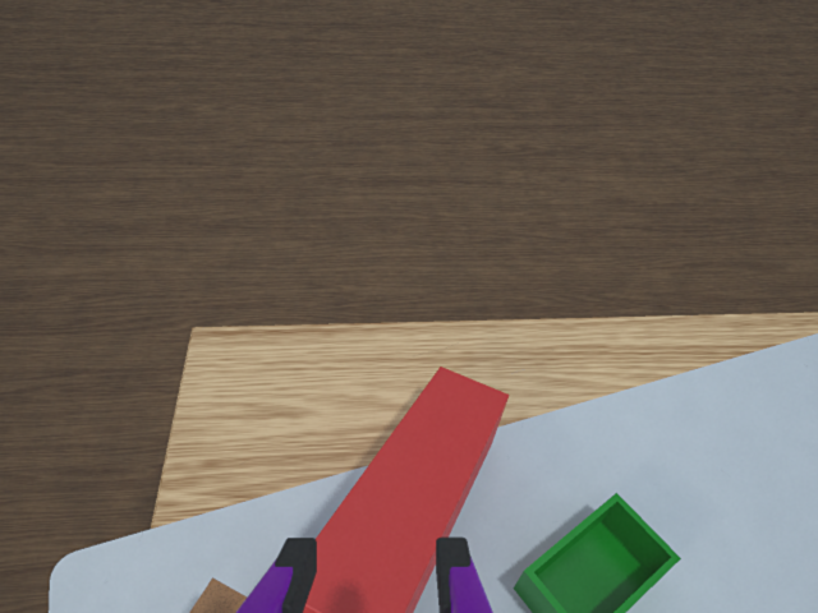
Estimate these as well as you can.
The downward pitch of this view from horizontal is 50 degrees.
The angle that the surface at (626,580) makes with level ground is 0 degrees.
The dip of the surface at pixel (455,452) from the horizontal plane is 22 degrees.
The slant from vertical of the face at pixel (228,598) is 90 degrees.
